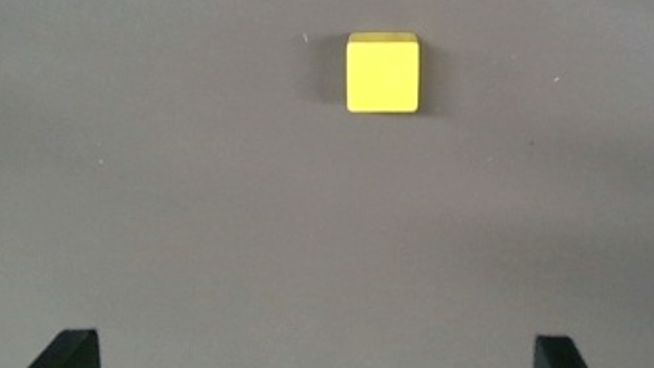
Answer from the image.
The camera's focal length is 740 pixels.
To fit around the small yellow block, the fingers should spread 4.9 centimeters.
The small yellow block sits 51.2 centimeters from the camera.
